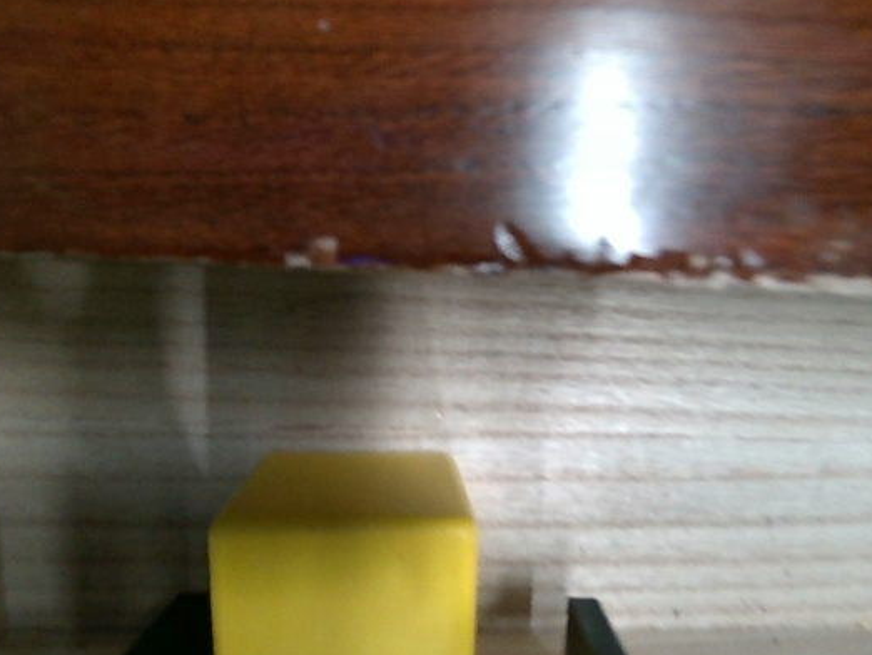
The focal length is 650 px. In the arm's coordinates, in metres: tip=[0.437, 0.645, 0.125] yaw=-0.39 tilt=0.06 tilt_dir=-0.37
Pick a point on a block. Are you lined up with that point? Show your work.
Block: at (344, 553)
Going straight down, the gripper lands at: (394, 617)
Gap right in the image ≈ -0.008 m
Gap up in the image ≈ 0.033 m
Image right, in the arm's axes = (cos(yaw), sin(yaw)) = (cos(-0.39), sin(-0.39)) = (0.925, -0.380)
Image up, in the arm's axes = (-sin(yaw), cos(yaw)) = (0.380, 0.925)
Move = gap right × image right + gap up × image up = -0.008 × (0.925, -0.380) + 0.033 × (0.380, 0.925) = (0.005, 0.034) m
Target = tip + move = (0.437, 0.645) + (0.005, 0.034) = (0.442, 0.679) m
Distance to move = √(0.005² + 0.034²) = 0.034 m
Lined up (within 0.02 m)? 0.034 ≥ 0.02, so no
